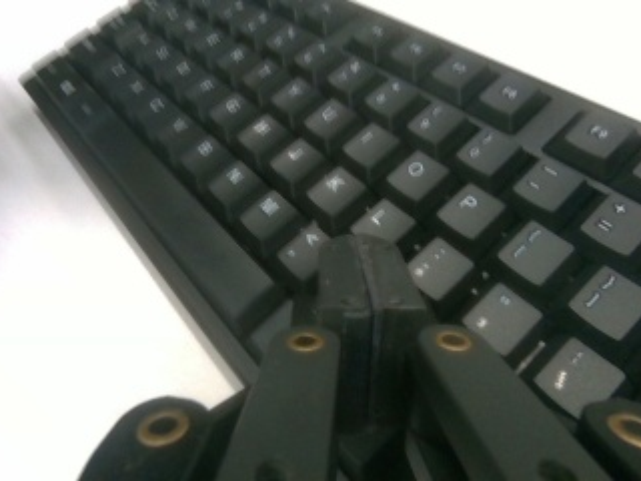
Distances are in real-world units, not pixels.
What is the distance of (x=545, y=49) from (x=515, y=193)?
0.091 m

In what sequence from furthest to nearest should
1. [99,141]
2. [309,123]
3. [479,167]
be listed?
[99,141] → [309,123] → [479,167]

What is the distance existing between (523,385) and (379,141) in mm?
88

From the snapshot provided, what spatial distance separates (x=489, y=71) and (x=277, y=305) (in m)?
0.099

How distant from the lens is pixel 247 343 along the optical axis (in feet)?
0.368

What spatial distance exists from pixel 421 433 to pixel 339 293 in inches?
1.05

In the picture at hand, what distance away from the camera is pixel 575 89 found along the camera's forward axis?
156mm

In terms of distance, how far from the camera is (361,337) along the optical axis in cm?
7.5

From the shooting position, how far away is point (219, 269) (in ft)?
0.405

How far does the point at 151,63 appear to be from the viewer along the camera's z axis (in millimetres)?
184

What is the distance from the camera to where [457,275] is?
106 millimetres

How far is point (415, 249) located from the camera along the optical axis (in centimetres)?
11.6

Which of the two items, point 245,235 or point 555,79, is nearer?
point 245,235

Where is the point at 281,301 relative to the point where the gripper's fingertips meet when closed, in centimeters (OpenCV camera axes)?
(-1.8, 0.8, 0.3)

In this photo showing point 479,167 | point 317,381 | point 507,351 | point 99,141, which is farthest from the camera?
point 99,141

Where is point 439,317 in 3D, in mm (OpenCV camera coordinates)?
(28, 18, 104)

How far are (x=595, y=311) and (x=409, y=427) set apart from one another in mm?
51

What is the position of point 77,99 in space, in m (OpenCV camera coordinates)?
(-0.105, -0.061, 0.186)

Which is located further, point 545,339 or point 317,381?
point 545,339

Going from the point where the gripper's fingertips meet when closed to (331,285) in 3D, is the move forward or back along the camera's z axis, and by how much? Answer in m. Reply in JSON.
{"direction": "back", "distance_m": 0.032}

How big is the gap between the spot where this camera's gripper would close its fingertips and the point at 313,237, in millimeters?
16

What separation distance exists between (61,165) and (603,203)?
0.677 feet

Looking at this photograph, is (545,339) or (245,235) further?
(245,235)

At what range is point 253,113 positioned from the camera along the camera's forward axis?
0.153 m

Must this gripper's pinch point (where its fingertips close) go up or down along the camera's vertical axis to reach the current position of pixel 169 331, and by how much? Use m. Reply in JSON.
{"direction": "down", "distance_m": 0.021}

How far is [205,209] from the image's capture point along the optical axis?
14.2cm

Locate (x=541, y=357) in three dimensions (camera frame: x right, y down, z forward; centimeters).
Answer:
(4.8, 2.5, 9.4)
